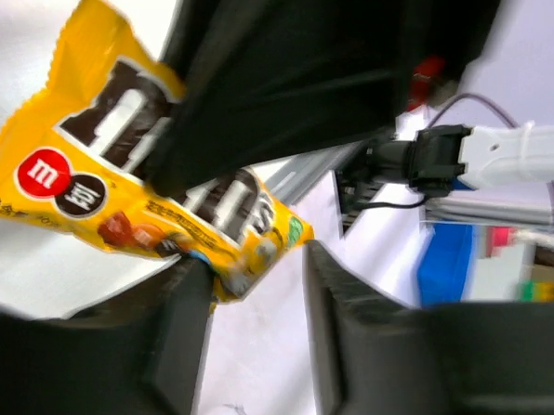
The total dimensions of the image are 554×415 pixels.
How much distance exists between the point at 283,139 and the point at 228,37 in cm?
3.7

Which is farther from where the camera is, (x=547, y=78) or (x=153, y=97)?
(x=547, y=78)

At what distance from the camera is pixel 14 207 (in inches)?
3.78

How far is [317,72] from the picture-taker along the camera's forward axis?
10.2cm

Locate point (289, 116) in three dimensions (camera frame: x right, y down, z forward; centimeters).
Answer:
(0.4, -2.8, 11.2)

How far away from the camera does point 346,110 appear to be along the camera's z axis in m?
0.115

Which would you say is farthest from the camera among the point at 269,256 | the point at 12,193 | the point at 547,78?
the point at 547,78

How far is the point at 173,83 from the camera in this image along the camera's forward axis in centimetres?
10.7

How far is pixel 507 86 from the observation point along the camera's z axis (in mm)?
643

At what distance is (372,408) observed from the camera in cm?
6.6

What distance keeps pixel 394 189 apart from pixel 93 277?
558mm

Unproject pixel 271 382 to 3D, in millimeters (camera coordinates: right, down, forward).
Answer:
(-6, 197, 409)

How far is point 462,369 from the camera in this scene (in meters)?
0.038

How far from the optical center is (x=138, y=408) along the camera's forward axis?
3.08 inches

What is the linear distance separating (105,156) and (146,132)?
0.013m

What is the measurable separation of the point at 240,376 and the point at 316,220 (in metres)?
0.193

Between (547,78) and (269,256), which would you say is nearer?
(269,256)

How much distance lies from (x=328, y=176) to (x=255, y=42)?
37.3cm

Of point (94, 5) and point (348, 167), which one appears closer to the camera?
point (94, 5)

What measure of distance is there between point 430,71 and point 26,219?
0.408 feet

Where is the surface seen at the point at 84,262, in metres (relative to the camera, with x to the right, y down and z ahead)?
(-0.120, 0.034, 0.225)

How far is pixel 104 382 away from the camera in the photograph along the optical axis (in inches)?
2.46

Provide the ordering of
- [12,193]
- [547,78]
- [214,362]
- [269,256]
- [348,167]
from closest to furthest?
[12,193], [269,256], [214,362], [348,167], [547,78]
